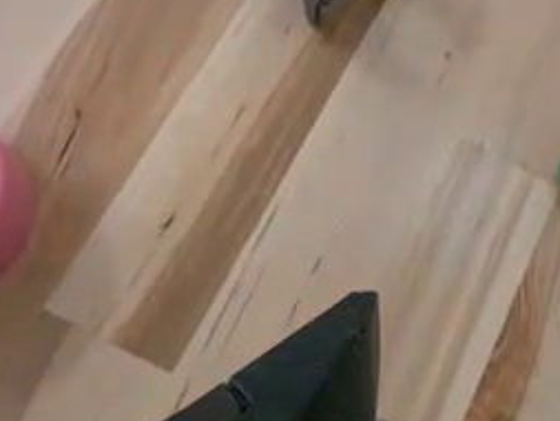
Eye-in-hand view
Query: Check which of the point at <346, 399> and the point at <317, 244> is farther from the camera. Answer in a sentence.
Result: Between the point at <346, 399> and the point at <317, 244>, the object deeper in the scene is the point at <317, 244>.
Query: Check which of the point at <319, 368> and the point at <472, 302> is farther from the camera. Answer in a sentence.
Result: Between the point at <319, 368> and the point at <472, 302>, the object deeper in the scene is the point at <472, 302>.
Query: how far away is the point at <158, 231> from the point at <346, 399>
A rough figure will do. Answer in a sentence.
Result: The actual distance between the point at <346, 399> and the point at <158, 231> is close to 17 cm.
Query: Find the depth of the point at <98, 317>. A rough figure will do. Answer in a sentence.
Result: Measured from the camera, the point at <98, 317> is 24 cm away.
